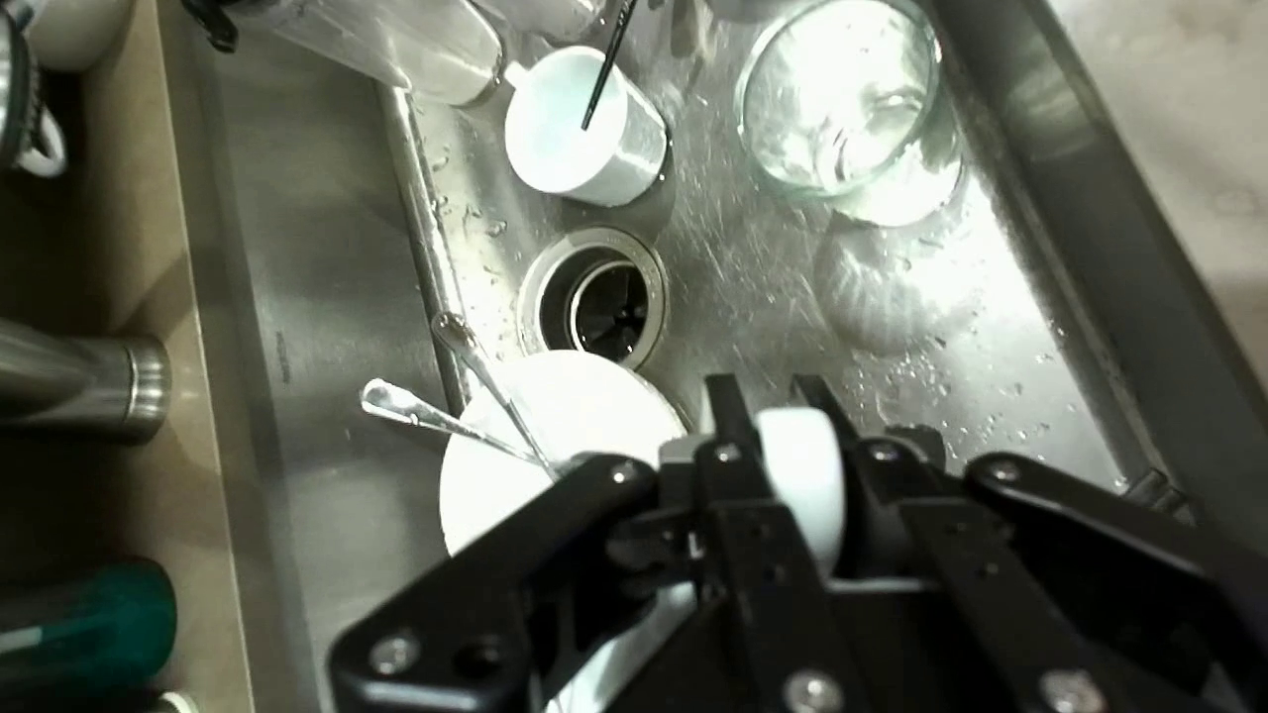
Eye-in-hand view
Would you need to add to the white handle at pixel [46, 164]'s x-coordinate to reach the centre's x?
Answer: yes
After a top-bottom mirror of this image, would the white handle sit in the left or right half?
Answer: left
